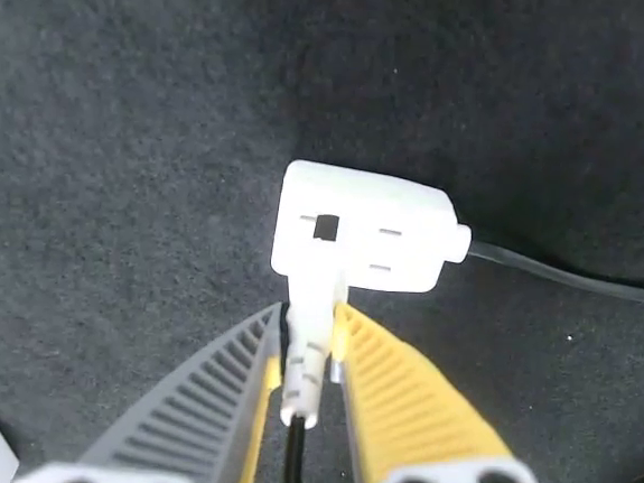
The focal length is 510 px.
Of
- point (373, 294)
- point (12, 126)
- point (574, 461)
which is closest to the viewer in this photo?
point (12, 126)

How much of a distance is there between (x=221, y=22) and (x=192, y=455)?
99 millimetres

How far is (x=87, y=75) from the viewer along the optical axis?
133 millimetres

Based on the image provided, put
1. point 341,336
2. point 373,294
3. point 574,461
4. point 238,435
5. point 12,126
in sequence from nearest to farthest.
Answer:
point 238,435, point 341,336, point 12,126, point 373,294, point 574,461

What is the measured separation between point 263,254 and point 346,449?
0.103 meters

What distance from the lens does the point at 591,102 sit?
0.138 metres

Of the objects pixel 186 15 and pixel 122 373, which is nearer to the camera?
pixel 186 15

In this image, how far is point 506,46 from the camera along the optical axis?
13.1cm

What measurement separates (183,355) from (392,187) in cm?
10.1

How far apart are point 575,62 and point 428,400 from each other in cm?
9.6

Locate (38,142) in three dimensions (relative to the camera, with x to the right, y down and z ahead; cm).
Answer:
(-7.9, -2.8, 14.3)

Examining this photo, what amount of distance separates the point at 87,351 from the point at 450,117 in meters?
0.147

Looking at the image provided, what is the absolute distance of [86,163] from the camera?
14.6cm

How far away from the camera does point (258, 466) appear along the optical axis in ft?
0.730

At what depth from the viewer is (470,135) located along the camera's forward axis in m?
0.143

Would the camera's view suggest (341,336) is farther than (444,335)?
No

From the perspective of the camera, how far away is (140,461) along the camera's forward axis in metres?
0.078

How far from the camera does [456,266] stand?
16.6 centimetres

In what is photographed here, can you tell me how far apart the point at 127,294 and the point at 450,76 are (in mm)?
122

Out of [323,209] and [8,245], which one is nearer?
[323,209]

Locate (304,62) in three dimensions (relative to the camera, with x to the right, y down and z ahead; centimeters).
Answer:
(-0.5, -4.6, 13.2)

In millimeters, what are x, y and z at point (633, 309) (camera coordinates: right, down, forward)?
(107, 23, 176)

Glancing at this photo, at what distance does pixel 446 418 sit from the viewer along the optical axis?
0.090 metres
